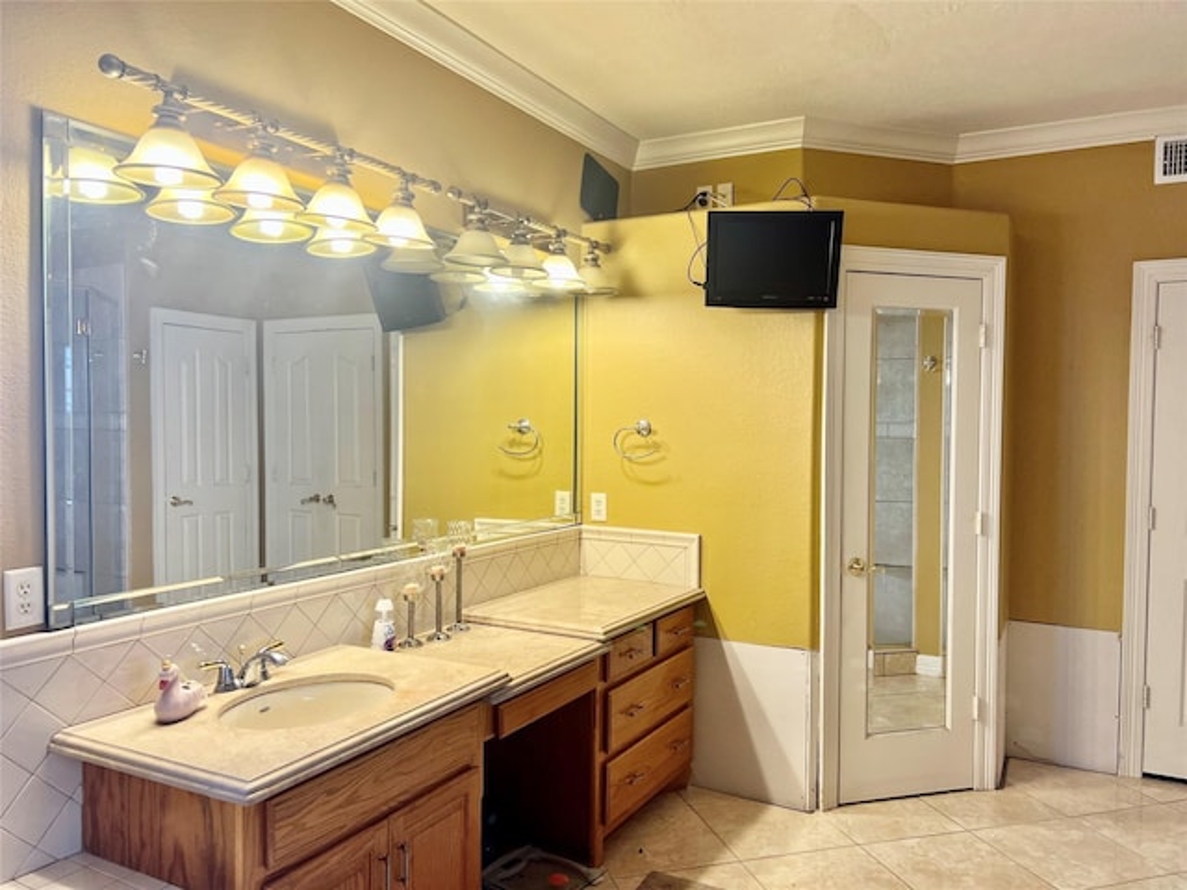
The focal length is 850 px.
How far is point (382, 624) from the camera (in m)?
2.455
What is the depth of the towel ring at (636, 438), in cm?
352.1
